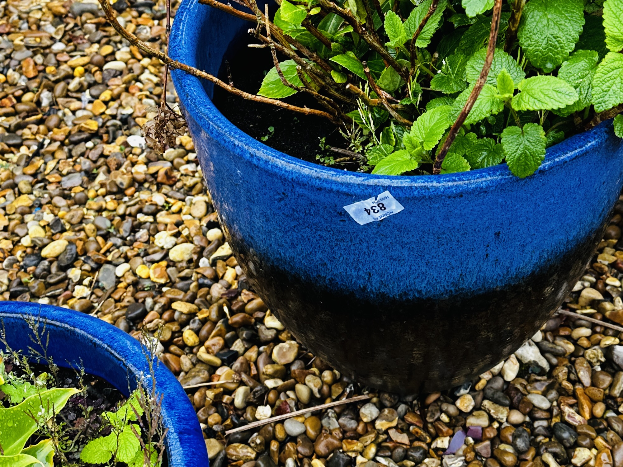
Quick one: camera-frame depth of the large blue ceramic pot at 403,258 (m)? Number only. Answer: 1.07
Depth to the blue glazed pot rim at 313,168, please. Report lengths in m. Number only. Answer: 1.04
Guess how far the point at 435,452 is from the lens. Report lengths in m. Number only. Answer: 1.39
